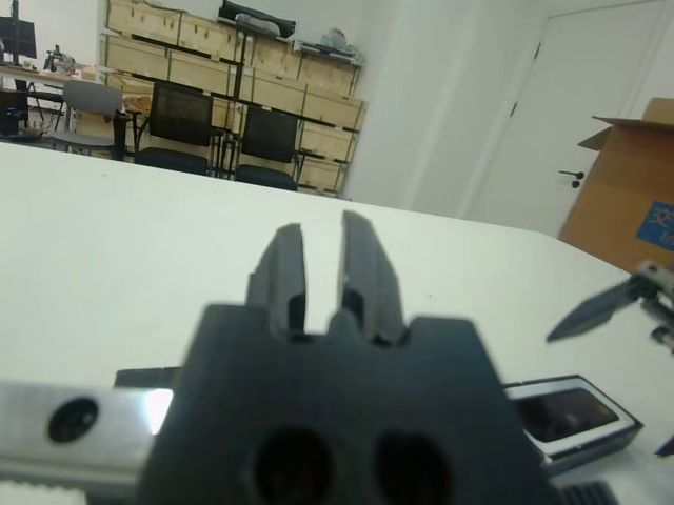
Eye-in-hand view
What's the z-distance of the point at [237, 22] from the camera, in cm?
I'd say 236 centimeters.

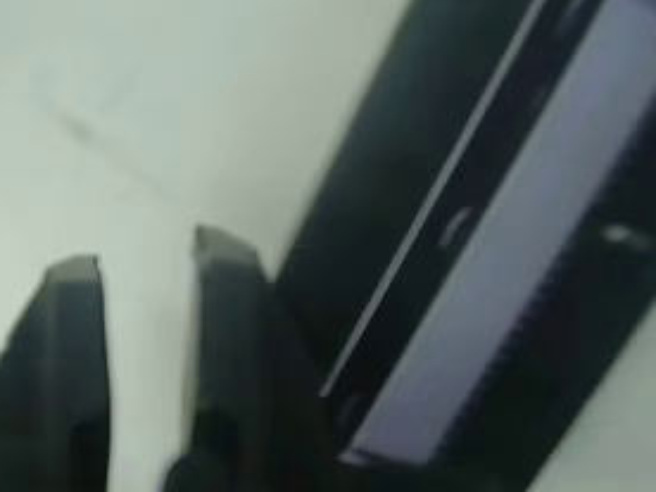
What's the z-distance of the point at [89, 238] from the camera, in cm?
I'd say 15 centimeters.

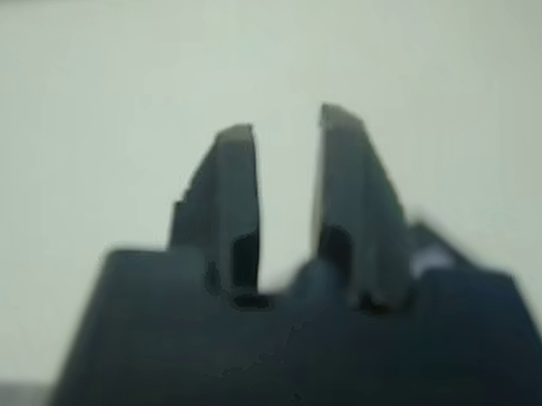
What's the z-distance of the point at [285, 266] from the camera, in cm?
I'd say 26 centimeters.

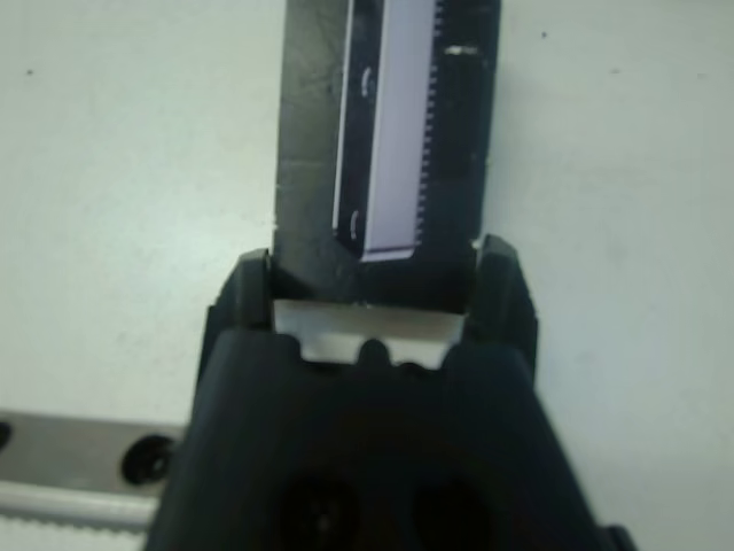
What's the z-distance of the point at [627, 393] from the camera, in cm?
I'd say 10 centimeters.

